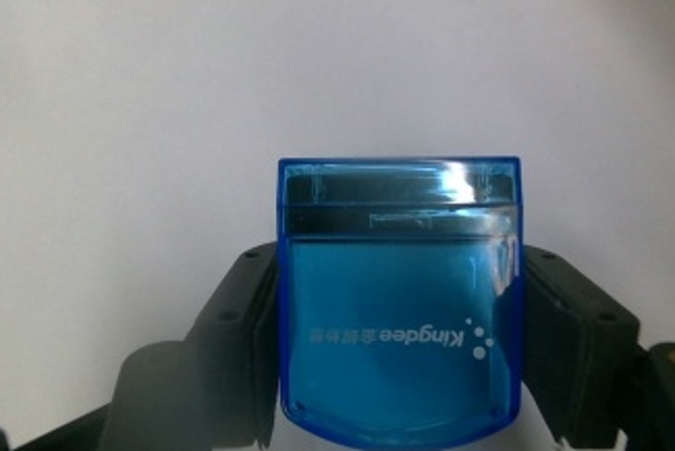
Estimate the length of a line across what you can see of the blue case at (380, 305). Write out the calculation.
True size ≈ 4.4 cm
Endpoints: (281, 305), (522, 305)
Size in the image = 522 - 281 = 241 px
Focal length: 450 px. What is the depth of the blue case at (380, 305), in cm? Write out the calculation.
Distance from the camera = focal length × true size / size in the image = 450 × 4.4 / 241 = 8.2 cm
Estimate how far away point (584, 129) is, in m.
0.139
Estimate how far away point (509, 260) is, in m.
0.084
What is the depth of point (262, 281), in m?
0.086
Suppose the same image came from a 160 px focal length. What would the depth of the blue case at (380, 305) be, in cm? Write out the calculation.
Distance from the camera = focal length × true size / size in the image = 160 × 4.4 / 241 = 2.9 cm
